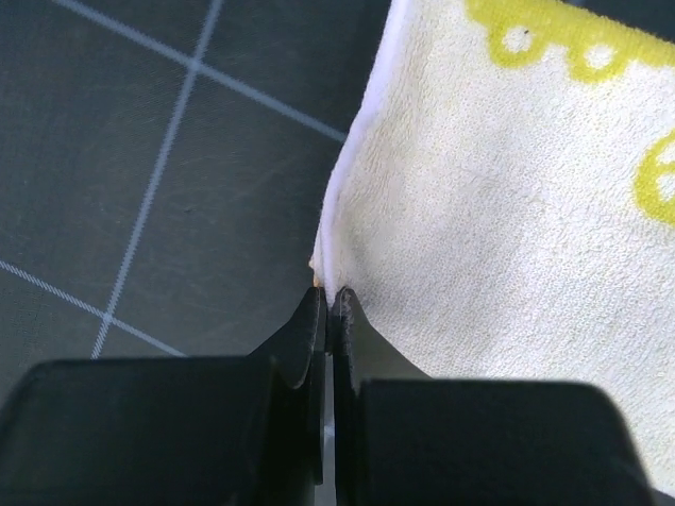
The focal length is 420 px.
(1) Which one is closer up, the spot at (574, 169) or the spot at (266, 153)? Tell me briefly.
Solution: The spot at (574, 169) is the nearer one.
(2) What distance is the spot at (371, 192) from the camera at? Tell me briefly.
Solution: The camera is 0.137 m from the spot at (371, 192).
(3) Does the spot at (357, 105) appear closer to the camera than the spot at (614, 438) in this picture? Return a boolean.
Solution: False
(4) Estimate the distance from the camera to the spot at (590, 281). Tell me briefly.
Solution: 0.132 m or so.
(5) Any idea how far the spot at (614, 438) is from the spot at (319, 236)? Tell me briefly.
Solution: Somewhere around 0.117 m.
